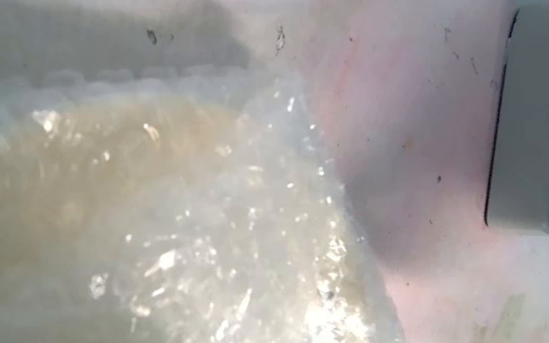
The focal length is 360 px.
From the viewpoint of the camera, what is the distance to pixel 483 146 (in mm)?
225

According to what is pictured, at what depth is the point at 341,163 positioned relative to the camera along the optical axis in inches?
5.76

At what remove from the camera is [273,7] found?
0.396ft

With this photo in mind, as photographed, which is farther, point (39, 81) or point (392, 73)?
point (392, 73)

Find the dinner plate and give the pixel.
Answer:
(35, 205)

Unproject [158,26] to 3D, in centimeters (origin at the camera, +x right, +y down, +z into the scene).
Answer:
(-3.1, -3.5, 9.4)

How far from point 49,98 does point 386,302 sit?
6.10 inches

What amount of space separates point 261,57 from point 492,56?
0.16 metres

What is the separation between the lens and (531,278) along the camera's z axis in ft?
0.95

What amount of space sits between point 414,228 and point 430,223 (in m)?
0.01

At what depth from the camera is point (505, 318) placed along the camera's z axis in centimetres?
26.5

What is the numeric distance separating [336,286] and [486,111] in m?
0.13

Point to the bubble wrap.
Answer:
(266,288)

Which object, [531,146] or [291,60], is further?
[531,146]

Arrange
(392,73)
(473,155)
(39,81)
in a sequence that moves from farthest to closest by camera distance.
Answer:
(473,155) → (392,73) → (39,81)

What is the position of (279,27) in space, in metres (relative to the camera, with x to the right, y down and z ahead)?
(0.000, -0.042, 0.123)

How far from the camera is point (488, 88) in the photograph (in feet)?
0.73

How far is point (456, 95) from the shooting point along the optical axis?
0.660 feet

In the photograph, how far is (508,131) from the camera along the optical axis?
0.750 feet
